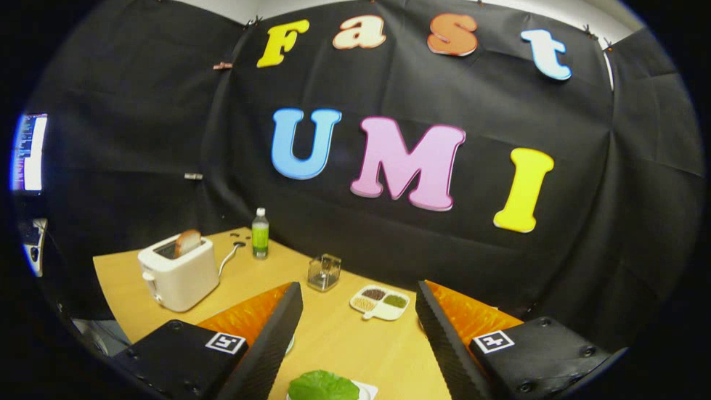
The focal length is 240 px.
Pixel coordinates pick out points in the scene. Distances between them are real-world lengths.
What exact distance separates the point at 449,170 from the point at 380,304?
19.50 inches

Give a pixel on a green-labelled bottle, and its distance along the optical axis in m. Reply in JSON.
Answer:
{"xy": [260, 234], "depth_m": 0.777}

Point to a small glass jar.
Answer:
(323, 272)

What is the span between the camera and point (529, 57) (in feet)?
1.633

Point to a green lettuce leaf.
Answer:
[324,395]

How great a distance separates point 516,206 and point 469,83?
47.4 cm

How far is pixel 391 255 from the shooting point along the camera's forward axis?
80.2 cm

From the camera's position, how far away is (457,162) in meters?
0.674

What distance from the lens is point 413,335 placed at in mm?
480

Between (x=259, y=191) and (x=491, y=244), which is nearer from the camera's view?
(x=491, y=244)

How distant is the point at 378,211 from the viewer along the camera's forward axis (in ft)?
2.627

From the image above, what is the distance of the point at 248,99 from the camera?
0.992 meters

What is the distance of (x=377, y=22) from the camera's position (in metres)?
0.686

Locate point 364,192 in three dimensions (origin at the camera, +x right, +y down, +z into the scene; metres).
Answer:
(0.029, -0.031, 0.809)

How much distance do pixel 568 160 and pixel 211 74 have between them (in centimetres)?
172.2

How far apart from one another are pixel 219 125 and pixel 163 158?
37.7cm

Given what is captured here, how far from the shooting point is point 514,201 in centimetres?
62.3

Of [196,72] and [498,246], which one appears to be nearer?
[498,246]

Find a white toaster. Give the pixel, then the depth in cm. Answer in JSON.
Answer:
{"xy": [179, 274], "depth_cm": 38.5}

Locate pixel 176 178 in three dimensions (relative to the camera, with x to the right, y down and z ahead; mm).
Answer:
(-945, -111, 992)
